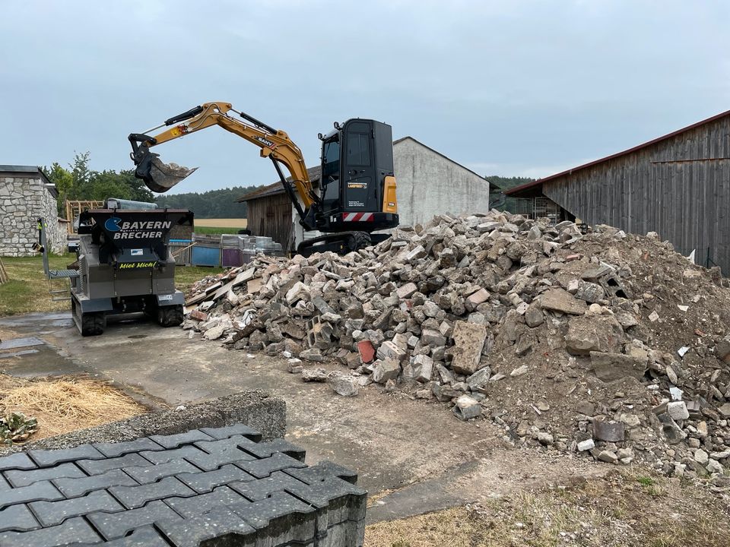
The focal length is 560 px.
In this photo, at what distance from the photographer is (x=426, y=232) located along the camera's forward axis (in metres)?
10.2

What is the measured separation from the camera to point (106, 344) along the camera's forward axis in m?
9.42

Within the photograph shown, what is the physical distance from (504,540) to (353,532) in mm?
1583

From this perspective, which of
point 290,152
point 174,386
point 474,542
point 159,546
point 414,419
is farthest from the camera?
point 290,152

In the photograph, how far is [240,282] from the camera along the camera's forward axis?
469 inches

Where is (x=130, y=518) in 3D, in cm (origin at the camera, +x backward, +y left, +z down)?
(-212, 89, 93)

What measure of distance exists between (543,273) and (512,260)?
807 millimetres

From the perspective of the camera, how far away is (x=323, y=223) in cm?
1438

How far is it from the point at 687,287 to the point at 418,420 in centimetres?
410

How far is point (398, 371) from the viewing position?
6.80m

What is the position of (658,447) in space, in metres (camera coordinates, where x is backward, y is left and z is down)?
(-4.85, -2.55, 1.51)

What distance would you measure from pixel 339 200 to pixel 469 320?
274 inches

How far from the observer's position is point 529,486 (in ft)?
14.2

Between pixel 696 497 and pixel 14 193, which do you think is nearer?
pixel 696 497

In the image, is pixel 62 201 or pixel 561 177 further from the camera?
pixel 62 201

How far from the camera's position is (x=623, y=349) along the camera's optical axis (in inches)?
234

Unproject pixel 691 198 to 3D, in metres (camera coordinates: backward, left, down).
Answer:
(-15.66, -9.15, -2.10)

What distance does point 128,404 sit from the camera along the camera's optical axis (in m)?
6.17

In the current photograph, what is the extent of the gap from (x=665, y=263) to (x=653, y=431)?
370cm

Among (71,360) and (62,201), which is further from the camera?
(62,201)

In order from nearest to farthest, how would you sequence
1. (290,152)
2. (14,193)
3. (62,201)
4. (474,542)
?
(474,542) < (290,152) < (14,193) < (62,201)

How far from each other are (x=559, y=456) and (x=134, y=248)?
7.78 metres

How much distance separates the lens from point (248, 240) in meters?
23.9
